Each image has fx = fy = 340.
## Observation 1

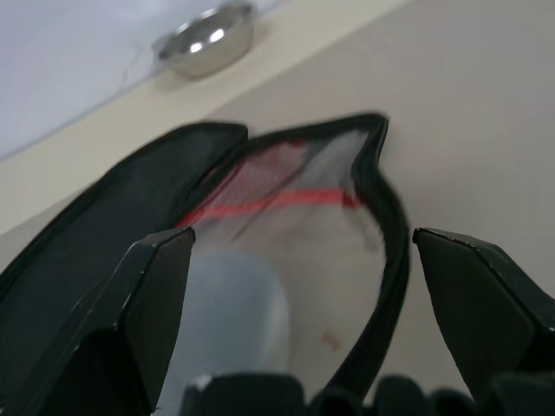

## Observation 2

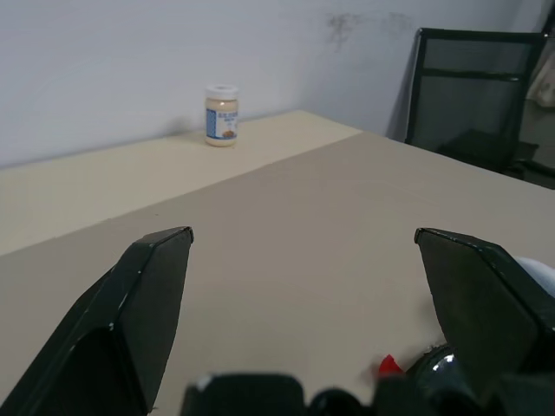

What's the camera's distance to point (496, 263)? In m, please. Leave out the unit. 0.071
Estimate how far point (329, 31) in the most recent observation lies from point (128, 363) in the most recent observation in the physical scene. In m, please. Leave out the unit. 0.936
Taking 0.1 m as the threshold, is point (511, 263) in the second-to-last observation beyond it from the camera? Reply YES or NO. NO.
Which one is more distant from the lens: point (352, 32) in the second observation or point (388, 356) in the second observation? point (352, 32) in the second observation
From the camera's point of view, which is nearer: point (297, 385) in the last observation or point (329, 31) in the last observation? point (297, 385) in the last observation
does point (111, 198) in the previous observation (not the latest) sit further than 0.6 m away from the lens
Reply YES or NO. NO.
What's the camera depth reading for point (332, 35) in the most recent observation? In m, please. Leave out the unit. 0.866
